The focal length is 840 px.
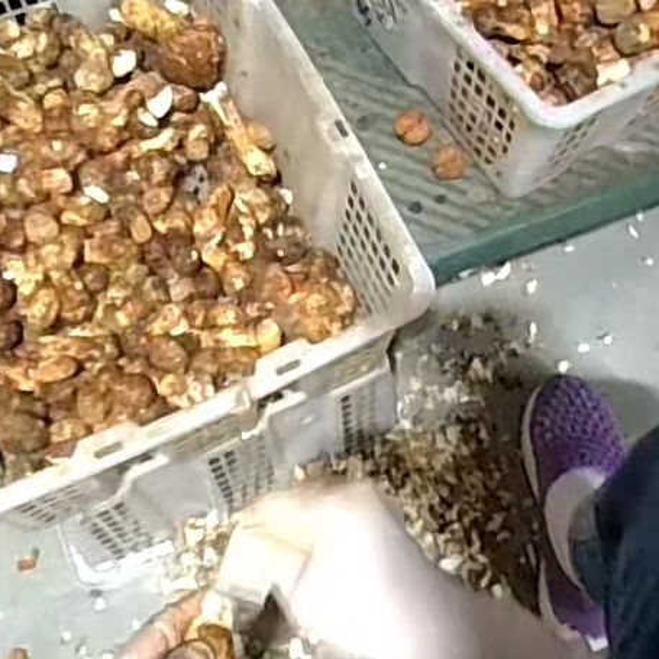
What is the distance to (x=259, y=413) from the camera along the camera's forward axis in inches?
27.49

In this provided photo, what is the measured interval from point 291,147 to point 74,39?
227 mm

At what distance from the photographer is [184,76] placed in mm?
717

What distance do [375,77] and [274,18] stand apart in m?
0.173

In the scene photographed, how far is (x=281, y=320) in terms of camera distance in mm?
654

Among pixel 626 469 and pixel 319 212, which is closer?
pixel 626 469

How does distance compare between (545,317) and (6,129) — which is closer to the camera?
(6,129)

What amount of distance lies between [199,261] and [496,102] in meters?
0.280

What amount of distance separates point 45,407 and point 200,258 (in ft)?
0.550

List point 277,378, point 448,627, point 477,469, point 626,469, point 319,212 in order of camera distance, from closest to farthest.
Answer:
point 448,627, point 626,469, point 277,378, point 319,212, point 477,469

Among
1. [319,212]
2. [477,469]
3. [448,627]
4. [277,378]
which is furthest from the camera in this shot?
[477,469]

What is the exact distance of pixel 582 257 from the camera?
0.928 metres

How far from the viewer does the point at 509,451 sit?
85.3cm

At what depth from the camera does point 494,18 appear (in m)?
0.706

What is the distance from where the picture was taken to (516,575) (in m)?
0.812

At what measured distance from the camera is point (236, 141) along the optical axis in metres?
0.739

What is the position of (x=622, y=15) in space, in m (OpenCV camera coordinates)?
(0.266, -0.285, 0.731)

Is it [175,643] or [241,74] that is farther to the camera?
[241,74]

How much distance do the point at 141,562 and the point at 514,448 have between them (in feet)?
1.227

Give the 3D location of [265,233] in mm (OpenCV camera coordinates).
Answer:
(-52, -80, 690)

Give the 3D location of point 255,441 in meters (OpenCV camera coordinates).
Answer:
(-0.060, 0.088, 0.702)

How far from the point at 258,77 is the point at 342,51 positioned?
13.8 centimetres

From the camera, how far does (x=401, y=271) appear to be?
1.951ft
